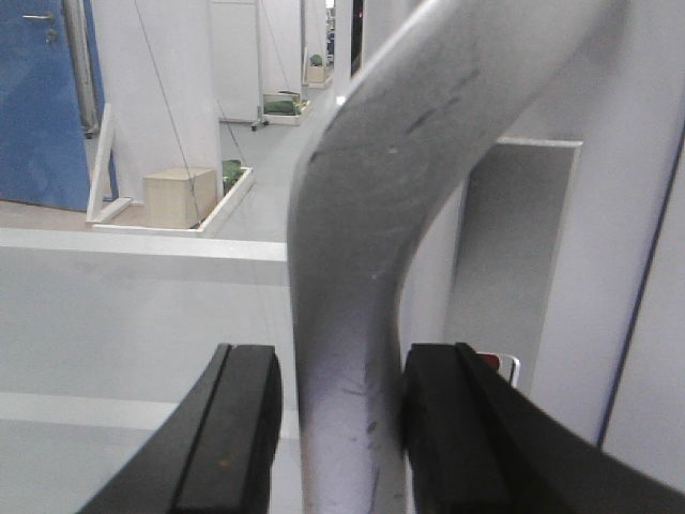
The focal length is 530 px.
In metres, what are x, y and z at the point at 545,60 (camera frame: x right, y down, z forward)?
(0.027, -0.025, 0.073)

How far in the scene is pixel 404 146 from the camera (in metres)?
0.072

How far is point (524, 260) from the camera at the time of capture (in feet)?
0.662

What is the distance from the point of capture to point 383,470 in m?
0.102

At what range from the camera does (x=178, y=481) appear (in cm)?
7.0

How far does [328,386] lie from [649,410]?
0.180m

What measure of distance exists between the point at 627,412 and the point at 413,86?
0.689 ft

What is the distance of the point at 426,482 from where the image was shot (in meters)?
0.083

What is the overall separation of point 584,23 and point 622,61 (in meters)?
0.128

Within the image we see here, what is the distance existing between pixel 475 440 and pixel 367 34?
141mm

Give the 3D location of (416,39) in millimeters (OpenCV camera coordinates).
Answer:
(9, -26, 68)

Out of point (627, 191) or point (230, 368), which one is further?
point (627, 191)

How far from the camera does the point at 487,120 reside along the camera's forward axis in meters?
0.074

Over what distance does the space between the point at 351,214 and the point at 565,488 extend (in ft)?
0.143

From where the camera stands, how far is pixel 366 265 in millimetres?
82

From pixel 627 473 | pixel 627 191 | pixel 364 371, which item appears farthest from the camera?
pixel 627 191

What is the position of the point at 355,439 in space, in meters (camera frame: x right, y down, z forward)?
(0.002, 0.037, 0.100)

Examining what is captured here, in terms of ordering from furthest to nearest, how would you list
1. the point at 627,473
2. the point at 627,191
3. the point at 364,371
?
the point at 627,191, the point at 364,371, the point at 627,473

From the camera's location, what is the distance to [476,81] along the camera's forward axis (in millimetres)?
71

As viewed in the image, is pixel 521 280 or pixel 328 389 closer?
pixel 328 389

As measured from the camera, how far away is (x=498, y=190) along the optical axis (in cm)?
19.6

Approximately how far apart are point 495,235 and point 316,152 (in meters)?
0.143

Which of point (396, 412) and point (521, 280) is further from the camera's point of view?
point (521, 280)
